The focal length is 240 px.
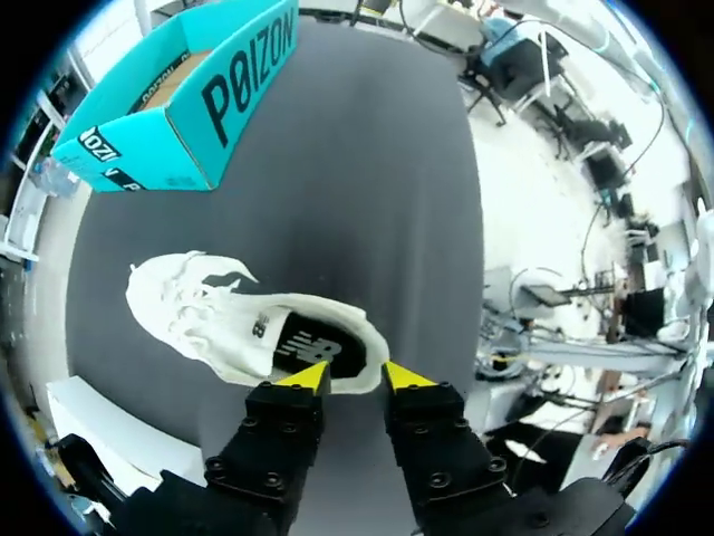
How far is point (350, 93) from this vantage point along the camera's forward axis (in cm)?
32.2

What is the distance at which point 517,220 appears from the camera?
1380 millimetres

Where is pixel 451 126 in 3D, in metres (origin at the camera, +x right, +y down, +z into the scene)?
(0.180, -0.282, 0.362)

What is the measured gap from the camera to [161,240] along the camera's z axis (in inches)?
8.89

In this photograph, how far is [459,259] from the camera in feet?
1.037

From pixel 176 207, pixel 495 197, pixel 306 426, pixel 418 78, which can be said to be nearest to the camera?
pixel 306 426

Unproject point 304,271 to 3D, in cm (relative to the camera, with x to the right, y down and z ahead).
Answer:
(-6.1, -0.2, 26.4)

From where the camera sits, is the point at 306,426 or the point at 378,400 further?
the point at 378,400

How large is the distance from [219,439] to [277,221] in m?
0.290

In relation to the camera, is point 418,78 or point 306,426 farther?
point 418,78

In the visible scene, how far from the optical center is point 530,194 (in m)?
1.484

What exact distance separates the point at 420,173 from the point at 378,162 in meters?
0.065

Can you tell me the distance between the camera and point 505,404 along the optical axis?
0.796 m

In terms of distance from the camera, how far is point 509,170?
1.452 meters

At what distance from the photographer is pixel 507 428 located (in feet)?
2.922

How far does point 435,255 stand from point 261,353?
0.248m

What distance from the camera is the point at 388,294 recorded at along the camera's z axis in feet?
0.931

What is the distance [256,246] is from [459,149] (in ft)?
1.219

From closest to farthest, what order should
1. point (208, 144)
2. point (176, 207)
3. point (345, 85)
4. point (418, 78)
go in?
point (208, 144)
point (176, 207)
point (345, 85)
point (418, 78)

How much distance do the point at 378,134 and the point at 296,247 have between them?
0.217m

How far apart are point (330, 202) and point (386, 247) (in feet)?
0.293

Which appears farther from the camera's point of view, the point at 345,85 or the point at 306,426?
the point at 345,85

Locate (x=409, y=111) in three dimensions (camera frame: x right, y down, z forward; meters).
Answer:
(0.095, -0.293, 0.343)
